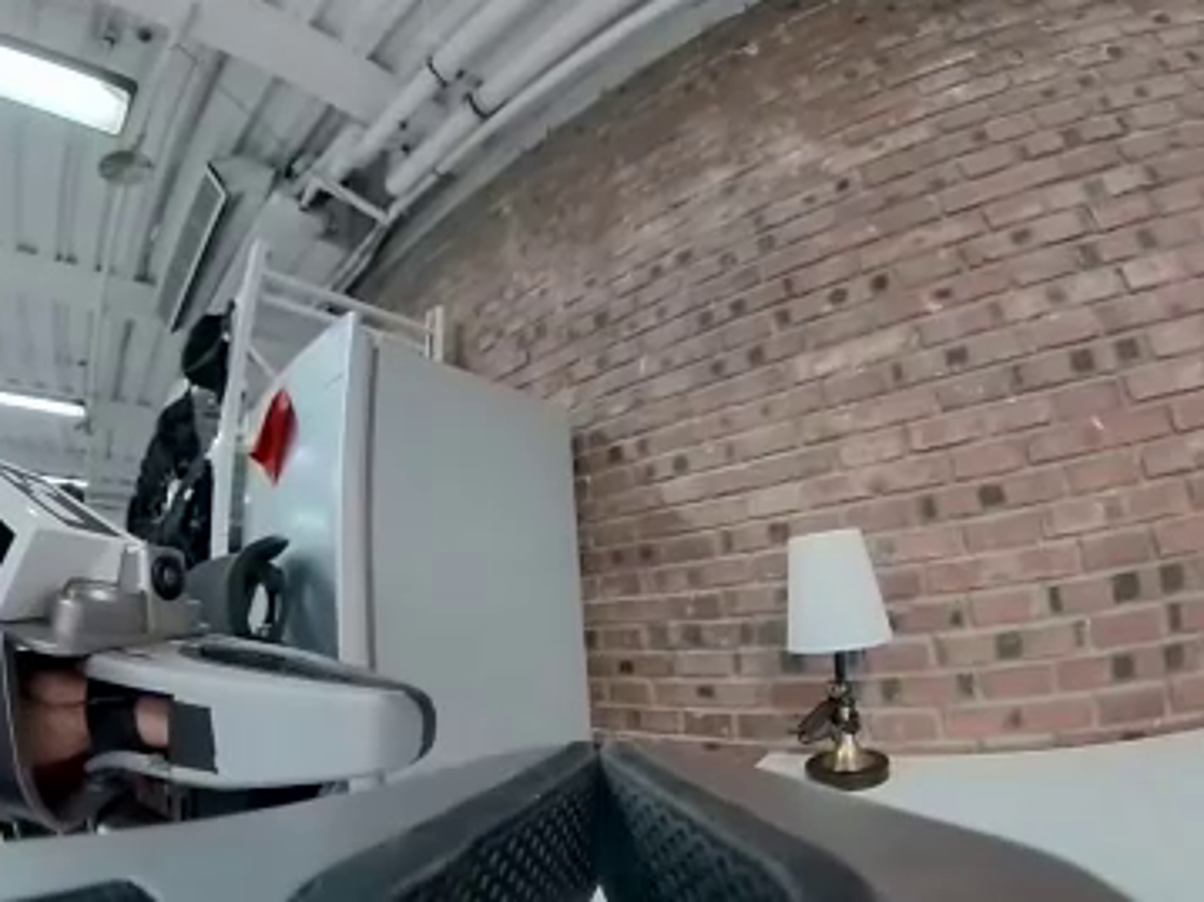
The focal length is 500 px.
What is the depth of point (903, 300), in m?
0.81
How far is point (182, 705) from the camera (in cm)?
11.2
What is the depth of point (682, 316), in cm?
111.3
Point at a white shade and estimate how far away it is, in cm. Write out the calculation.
Pixel: (836, 608)
Endpoints: (789, 591), (877, 591)
Apparent size = 877 - 789 = 88 px
Actual size ≈ 13.2 cm
Depth = focal length · actual size / apparent size = 500 · 13.2 / 88 = 75.0 cm
